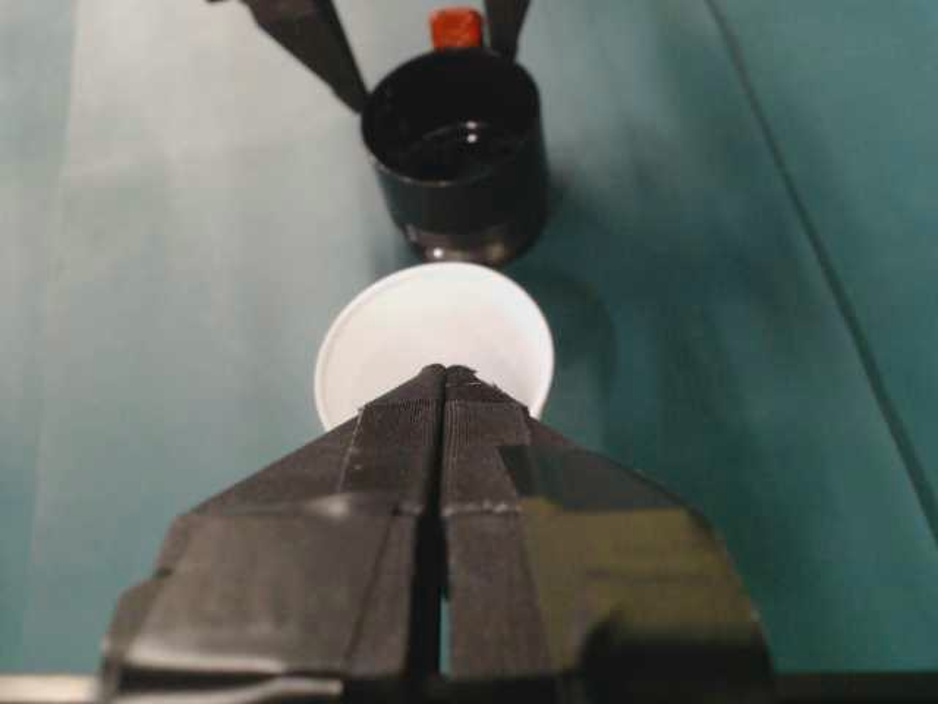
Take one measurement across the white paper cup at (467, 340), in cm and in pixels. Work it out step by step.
True size ≈ 7.8 cm
Edges: (320, 349), (550, 336)
Size in the image = √((550 - 320)² + (349 - 336)²) = 230 px
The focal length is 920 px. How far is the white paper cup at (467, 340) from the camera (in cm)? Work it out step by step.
Distance from the camera = focal length · true size / size in the image = 920 · 7.8 / 230 = 31.2 cm
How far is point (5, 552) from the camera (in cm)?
36.6
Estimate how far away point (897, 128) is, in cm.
40.5
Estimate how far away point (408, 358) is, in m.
0.337
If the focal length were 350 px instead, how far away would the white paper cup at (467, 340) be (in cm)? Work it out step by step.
Distance from the camera = focal length · true size / size in the image = 350 · 7.8 / 230 = 11.9 cm
